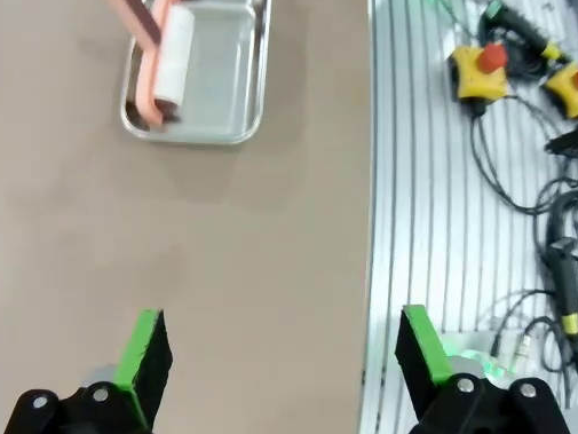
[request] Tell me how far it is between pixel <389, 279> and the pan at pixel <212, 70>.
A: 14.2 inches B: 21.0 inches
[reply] A: 14.2 inches
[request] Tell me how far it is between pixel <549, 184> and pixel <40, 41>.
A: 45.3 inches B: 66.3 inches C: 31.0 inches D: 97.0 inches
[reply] C: 31.0 inches
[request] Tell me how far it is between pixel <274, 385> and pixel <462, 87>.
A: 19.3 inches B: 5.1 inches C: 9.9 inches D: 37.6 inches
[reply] A: 19.3 inches
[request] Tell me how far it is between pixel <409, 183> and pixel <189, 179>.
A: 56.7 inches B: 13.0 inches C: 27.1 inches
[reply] B: 13.0 inches
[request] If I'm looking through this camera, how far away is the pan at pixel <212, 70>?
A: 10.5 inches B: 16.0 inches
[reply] B: 16.0 inches
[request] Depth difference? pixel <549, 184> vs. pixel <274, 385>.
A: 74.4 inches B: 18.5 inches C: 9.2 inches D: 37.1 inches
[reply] C: 9.2 inches
